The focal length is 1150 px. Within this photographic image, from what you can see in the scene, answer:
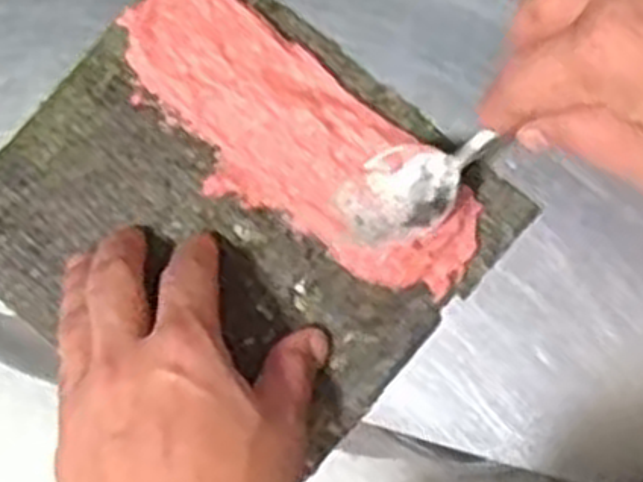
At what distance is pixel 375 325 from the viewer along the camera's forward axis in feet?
1.622

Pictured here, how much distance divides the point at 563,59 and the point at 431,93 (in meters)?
0.148

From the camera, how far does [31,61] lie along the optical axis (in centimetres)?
52.7

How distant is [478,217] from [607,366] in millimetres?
84

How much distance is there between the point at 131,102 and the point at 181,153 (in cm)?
3.3

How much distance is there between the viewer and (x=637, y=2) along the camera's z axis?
35.2cm

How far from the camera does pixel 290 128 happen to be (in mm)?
504

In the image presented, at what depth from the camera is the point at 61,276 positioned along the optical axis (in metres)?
0.502

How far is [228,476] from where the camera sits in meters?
0.402

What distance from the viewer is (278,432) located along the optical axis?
42.9 centimetres

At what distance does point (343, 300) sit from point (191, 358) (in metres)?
0.100

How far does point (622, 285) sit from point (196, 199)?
189mm

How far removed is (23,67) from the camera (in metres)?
0.527

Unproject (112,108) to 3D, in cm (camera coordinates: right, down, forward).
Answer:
(-9.4, -6.0, 52.1)

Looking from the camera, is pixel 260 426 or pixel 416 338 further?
pixel 416 338

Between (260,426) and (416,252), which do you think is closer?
(260,426)

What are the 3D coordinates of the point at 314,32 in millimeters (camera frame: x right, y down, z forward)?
(-3, -94, 523)

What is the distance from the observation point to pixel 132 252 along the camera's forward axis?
47.8cm

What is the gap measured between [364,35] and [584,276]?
0.145 metres

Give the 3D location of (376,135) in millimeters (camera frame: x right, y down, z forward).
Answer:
(24, -46, 501)

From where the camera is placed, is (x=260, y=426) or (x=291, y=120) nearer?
(x=260, y=426)
